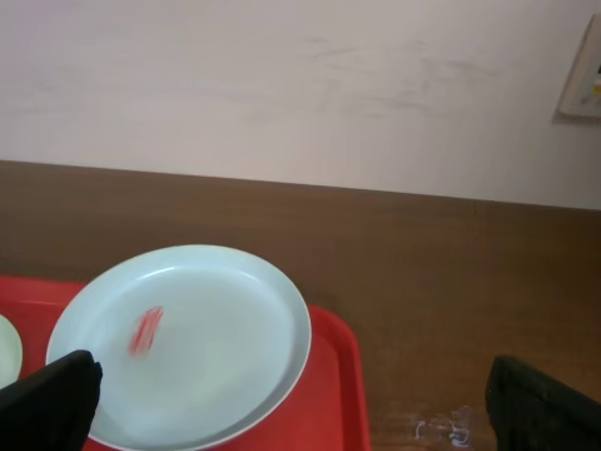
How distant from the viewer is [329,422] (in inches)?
10.76

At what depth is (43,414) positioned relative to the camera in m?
0.07

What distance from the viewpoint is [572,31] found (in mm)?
492

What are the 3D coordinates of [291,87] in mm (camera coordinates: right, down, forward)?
(-13, -189, 554)

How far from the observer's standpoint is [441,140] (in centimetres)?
57.5

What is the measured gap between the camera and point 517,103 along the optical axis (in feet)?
1.77

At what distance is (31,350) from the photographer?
0.998 feet

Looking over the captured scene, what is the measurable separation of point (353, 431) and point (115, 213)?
0.36 metres

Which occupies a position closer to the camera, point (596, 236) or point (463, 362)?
point (463, 362)

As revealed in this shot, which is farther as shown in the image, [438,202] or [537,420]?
[438,202]

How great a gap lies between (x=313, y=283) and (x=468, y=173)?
0.33 meters

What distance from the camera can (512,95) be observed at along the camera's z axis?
1.756 ft

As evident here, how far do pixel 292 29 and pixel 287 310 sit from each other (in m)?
0.37

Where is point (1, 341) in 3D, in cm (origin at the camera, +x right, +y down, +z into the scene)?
(-21.7, 8.4, 28.7)

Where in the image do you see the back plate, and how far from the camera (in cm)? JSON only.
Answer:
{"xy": [188, 345], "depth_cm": 30.7}

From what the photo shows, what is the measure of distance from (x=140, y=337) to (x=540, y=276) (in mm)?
418

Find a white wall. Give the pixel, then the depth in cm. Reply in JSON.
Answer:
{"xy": [268, 87], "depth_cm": 55.6}

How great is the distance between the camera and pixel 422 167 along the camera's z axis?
0.60 metres

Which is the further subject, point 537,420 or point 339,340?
point 339,340
